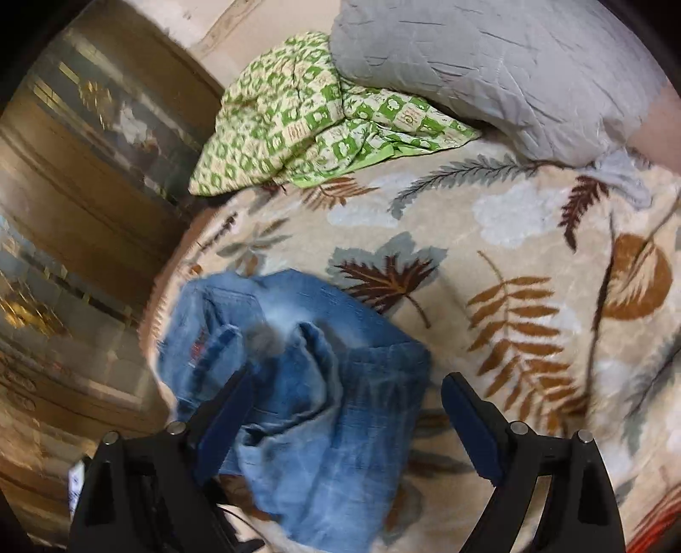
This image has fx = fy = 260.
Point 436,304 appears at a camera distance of 24.3 cm.
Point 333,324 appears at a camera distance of 24.6 cm.
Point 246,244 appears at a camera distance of 44.6 cm.
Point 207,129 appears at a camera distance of 84.6 cm.
